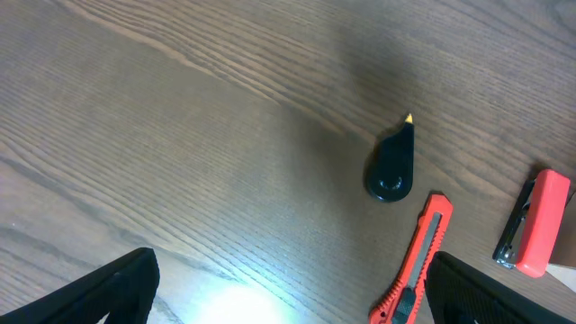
how much distance between gripper fingers and the orange box cutter at x=397, y=310 -> Approximately 0.230 meters.
